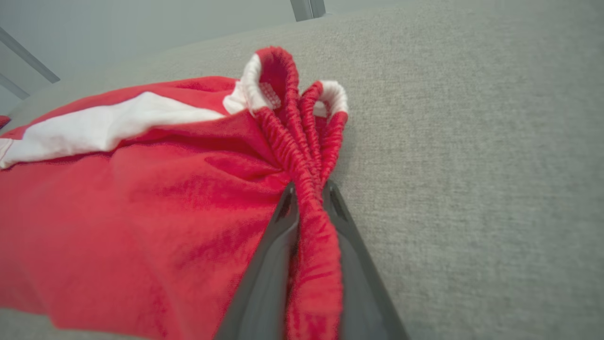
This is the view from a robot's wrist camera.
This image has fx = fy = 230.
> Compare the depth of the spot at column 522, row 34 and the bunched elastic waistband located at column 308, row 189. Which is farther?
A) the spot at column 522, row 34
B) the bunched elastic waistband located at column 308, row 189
A) the spot at column 522, row 34
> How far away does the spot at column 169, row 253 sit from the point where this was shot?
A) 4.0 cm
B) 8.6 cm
B) 8.6 cm
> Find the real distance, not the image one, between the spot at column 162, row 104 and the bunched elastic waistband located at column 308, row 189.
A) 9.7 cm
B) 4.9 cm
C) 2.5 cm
A) 9.7 cm
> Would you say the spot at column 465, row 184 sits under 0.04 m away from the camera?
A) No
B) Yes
A) No
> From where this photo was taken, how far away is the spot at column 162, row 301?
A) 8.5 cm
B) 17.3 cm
A) 8.5 cm
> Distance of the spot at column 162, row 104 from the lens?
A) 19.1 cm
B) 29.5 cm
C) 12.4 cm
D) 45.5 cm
C) 12.4 cm
